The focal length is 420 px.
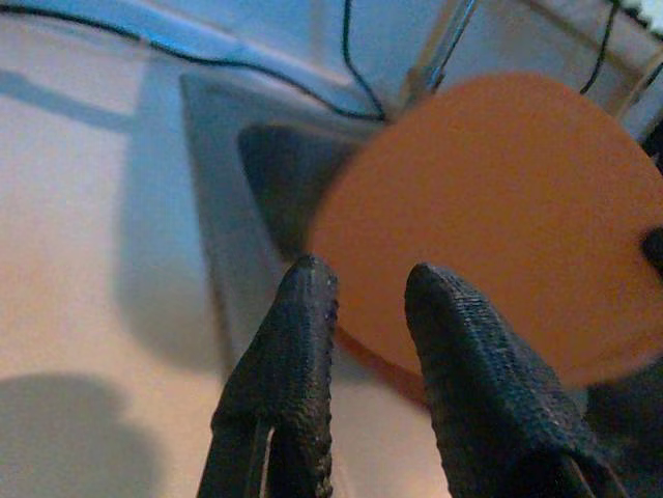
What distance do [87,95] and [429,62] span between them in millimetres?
370

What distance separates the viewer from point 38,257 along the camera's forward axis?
0.146 metres

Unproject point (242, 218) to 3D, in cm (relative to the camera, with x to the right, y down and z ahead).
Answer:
(-4.8, -1.7, 21.5)

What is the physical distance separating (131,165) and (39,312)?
0.368 feet

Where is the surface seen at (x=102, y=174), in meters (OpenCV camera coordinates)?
(-0.114, -0.037, 0.202)

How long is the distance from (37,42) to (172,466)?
331 millimetres

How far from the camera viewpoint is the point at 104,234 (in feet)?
0.553

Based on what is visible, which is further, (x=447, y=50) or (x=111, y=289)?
(x=447, y=50)

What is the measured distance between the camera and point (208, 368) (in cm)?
13.7

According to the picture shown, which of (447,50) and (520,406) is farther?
(447,50)

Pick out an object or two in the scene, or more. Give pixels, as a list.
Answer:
- plate (487, 218)

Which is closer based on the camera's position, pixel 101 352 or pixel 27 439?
pixel 27 439

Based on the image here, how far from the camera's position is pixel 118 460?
104 millimetres

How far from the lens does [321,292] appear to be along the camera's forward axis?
8.4 cm

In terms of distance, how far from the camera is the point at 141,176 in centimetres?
21.4

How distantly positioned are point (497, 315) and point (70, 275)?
0.141 m

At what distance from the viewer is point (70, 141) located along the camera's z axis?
0.704ft

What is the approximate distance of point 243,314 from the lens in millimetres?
158
